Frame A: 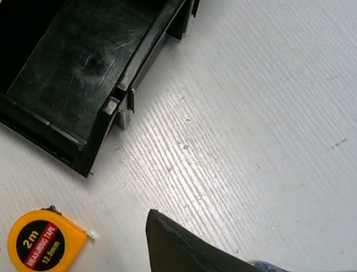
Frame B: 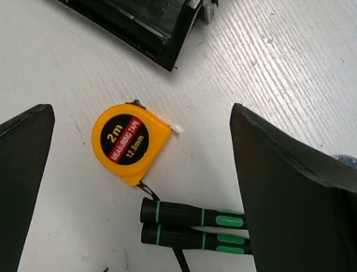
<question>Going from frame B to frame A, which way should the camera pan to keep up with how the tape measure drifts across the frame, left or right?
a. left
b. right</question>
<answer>a. left</answer>
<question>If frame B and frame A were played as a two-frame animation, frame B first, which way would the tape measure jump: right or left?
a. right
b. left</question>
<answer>b. left</answer>
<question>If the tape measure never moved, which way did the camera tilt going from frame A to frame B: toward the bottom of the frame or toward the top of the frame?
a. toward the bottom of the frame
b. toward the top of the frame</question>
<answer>a. toward the bottom of the frame</answer>
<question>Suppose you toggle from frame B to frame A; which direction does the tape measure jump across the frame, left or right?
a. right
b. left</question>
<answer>b. left</answer>
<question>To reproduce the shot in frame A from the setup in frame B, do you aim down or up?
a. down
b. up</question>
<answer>b. up</answer>
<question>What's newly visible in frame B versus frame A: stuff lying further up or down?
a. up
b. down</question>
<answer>b. down</answer>
